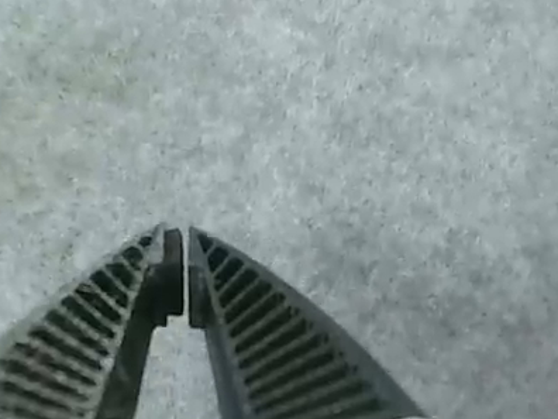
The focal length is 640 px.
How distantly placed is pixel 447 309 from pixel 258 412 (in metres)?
0.106

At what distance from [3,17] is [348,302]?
0.133 m

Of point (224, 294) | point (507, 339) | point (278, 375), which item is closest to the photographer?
point (278, 375)

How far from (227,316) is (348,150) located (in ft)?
0.298

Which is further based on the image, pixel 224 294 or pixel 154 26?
pixel 154 26

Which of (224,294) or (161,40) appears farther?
(161,40)

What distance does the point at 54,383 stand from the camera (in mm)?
90

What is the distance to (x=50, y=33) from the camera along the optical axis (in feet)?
0.612

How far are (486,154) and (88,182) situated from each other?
0.116 m

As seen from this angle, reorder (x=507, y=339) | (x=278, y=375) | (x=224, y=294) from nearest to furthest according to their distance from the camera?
(x=278, y=375), (x=224, y=294), (x=507, y=339)

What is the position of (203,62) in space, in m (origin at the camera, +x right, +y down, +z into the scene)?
(-0.023, -0.044, 0.189)

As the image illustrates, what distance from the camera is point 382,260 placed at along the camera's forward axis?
0.185m

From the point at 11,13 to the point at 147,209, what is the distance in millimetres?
74

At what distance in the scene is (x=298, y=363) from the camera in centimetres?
9.7

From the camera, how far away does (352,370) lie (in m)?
0.096

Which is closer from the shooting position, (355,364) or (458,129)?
(355,364)

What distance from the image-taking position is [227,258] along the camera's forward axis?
4.88 inches

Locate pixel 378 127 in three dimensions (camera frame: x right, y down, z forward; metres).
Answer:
(0.029, -0.024, 0.191)

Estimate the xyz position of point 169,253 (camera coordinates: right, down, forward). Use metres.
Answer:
(-0.022, 0.009, 0.128)

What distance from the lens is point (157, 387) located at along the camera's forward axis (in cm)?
17.5

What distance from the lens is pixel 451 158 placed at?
0.628 ft

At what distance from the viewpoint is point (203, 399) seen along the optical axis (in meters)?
0.175

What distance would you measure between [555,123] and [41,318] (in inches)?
6.24
